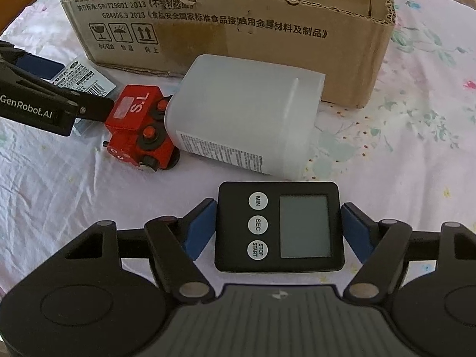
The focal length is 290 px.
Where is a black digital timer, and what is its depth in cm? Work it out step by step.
Pixel: (279, 226)
Edges: (279, 181), (279, 273)
Size in pixels = 273 − 181 = 92 px
Real size ≈ 4.6 cm
Distance from the camera = focal length × real size ÷ size in pixels = 290 × 4.6 ÷ 92 = 14.5 cm
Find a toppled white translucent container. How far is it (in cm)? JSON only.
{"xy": [246, 114], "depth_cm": 15.0}
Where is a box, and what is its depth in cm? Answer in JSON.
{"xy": [231, 37], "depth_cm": 16.8}
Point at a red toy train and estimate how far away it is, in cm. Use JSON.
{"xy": [139, 122], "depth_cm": 15.9}
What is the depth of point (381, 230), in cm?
9.7
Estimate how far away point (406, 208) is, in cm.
16.4
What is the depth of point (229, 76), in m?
0.16
